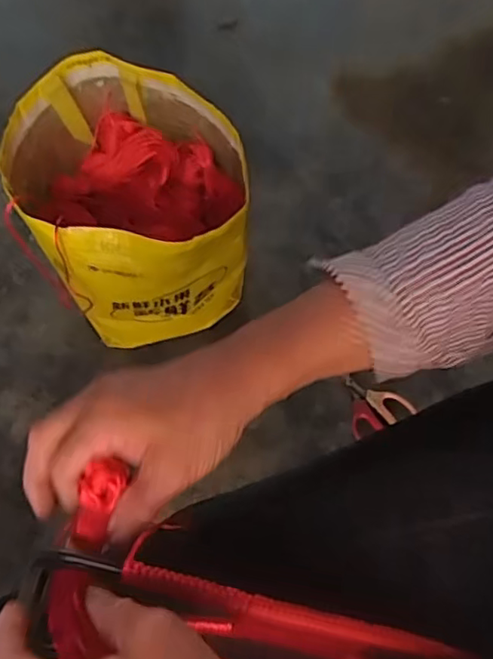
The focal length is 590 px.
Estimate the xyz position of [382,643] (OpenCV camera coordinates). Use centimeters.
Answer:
(8.1, 18.7, 33.5)

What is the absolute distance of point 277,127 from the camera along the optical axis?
2.992ft

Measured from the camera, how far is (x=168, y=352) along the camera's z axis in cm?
79.4

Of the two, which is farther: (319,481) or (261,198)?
(261,198)

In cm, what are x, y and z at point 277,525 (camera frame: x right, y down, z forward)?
(2.0, 12.8, 37.3)

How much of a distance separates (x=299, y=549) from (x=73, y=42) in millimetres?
868

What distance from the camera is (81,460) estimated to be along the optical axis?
12.59 inches

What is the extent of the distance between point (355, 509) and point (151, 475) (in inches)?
5.20

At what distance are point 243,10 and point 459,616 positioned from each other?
1.00 m

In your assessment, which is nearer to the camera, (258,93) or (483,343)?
(483,343)

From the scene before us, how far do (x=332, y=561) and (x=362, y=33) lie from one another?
2.903ft

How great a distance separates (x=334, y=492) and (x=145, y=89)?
50.6cm

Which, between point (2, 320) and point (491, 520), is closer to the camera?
point (491, 520)

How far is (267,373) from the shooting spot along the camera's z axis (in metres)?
0.33

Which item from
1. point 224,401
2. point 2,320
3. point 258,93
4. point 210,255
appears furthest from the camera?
point 258,93

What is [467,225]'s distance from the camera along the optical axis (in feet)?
1.12

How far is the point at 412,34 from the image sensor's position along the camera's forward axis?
98.8 centimetres

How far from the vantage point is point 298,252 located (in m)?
0.83

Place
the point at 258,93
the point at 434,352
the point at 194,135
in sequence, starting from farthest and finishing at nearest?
the point at 258,93 → the point at 194,135 → the point at 434,352

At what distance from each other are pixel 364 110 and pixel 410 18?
0.602 ft

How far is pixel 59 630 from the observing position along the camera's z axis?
0.31 metres

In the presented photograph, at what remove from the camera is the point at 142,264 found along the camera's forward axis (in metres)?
0.61

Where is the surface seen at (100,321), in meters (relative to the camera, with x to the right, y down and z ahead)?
(-0.185, -0.007, 0.754)
